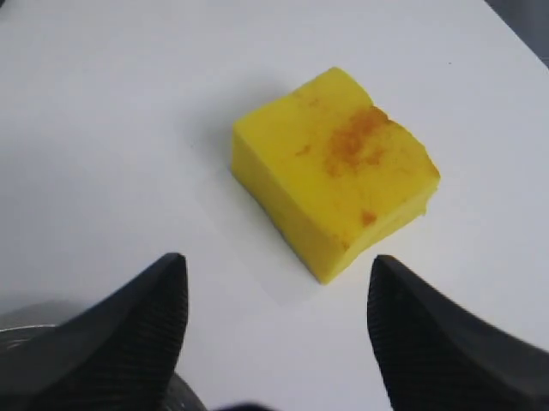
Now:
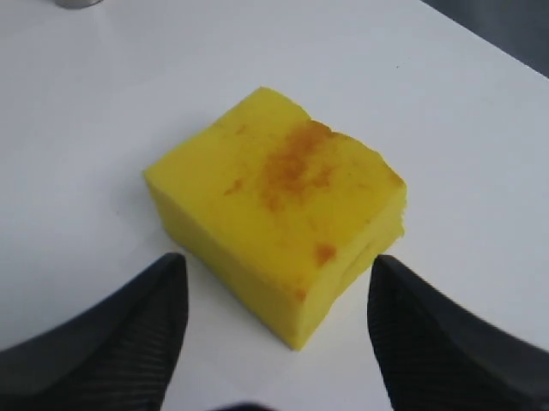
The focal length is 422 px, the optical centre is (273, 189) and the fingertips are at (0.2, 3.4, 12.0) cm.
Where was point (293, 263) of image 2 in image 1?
[343, 220]
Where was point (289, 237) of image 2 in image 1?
[342, 200]
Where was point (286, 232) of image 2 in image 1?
[340, 195]
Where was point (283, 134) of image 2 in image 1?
[348, 114]
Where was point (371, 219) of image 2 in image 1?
[407, 199]
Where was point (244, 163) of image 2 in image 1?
[314, 132]
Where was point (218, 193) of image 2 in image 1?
[290, 153]
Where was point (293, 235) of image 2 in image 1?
[345, 198]
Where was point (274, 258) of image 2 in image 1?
[328, 213]
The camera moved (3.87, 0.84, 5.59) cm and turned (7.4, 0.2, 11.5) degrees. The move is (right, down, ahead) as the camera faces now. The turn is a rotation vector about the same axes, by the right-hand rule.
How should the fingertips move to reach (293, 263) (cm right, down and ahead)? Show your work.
Same point in image 1: (343, 220)
Lens distortion: small
Corrected for the turn = (343, 220) rotated by (-7.4, -0.2, -11.5) degrees = (353, 260)
Shift in x = 353 - 293 = 60 px
Pixels from centre = 353 - 273 = 80 px
Depth = (focal length × move right - pixels from centre × move ahead) / shift = (422 × 3.87 - 80 × 5.59) / 60 = (1633.14 - 447.2) / 60 = 1185.94 / 60 = 19.8 cm
Right of the camera = (x - centre x) × depth / focal length = (293 - 273) × 19.8 / 422 = 0.9 cm
Down from the camera = (y - centre y) × depth / focal length = (263 - 189) × 19.8 / 422 = 3.5 cm
Offset = (right, down, depth) - fingertips = (0.9, 3.5, 19.8) - (0.2, 3.4, 12.0) = (0.7, 0.1, 7.8) cm
Would closing now pinch that exact spot? no
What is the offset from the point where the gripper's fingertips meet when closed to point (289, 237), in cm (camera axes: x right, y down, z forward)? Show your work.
Same point in image 1: (342, 200)
Lens distortion: small
Corrected for the turn = (342, 200) rotated by (-7.4, -0.2, -11.5) degrees = (347, 241)
Shift in x = 347 - 289 = 58 px
Pixels from centre = 347 - 273 = 74 px
Depth = (focal length × move right - pixels from centre × move ahead) / shift = (422 × 3.87 - 74 × 5.59) / 58 = (1633.14 - 413.66) / 58 = 1219.48 / 58 = 21.0 cm
Right of the camera = (x - centre x) × depth / focal length = (289 - 273) × 21.0 / 422 = 0.8 cm
Down from the camera = (y - centre y) × depth / focal length = (237 - 189) × 21.0 / 422 = 2.4 cm
Offset = (right, down, depth) - fingertips = (0.8, 2.4, 21.0) - (0.2, 3.4, 12.0) = (0.6, -1.0, 9.0) cm
Would closing now pinch that exact spot? no
